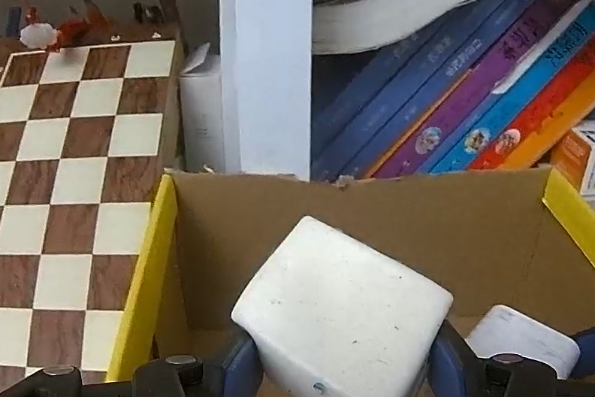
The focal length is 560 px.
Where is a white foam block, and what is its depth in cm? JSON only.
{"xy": [340, 322], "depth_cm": 13.8}
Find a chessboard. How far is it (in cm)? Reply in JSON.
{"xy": [65, 149], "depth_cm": 30.2}
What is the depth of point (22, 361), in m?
0.237
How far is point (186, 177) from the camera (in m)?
0.304
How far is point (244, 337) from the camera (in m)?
0.133
